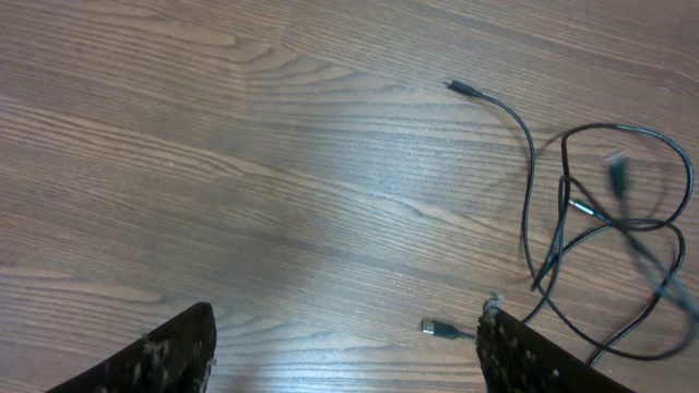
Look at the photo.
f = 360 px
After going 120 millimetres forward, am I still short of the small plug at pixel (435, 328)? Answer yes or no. Yes
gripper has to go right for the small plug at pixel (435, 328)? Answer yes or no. Yes
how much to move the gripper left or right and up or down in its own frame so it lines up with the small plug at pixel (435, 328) Right: 97 millimetres, then down: 240 millimetres
